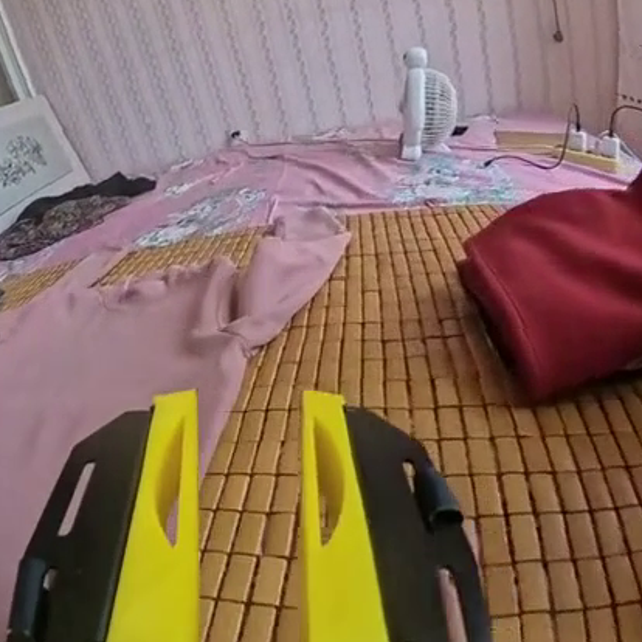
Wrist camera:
(1) Give me the depth of pixel column 146, row 534. (Unit: centimetres)
Solution: 6.7
(2) Pixel column 90, row 611 is how far from the camera in centimetres?
Solution: 5.2
(3) Give me the range from the camera to pixel column 225, row 431. (Unit: centimetres)
Solution: 38.7
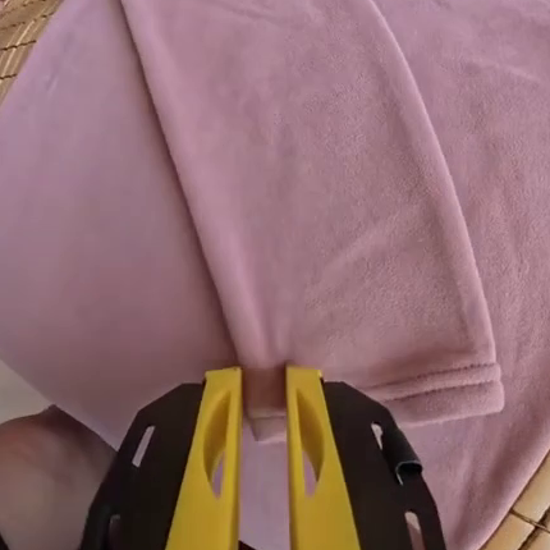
(4) Give me the depth of pixel column 41, row 544. (Unit: centimetres)
Solution: 18.6
(5) Pixel column 239, row 273 is how far from the camera in centimetres?
Solution: 14.6
(6) Give me the range from the camera to pixel column 361, row 473. (Unit: centimetres)
Solution: 7.1
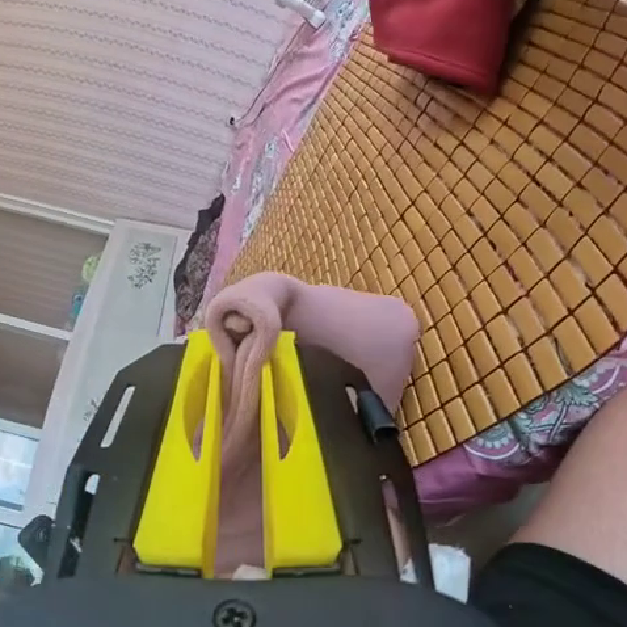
(7) Give me the depth of pixel column 108, row 193. (Unit: centimetres)
Solution: 193.5
(8) Pixel column 11, row 83 is how far from the camera in centimetres?
Solution: 128.9
(9) Give me the range from the camera to pixel column 181, row 185. (Unit: centimetres)
Solution: 199.4
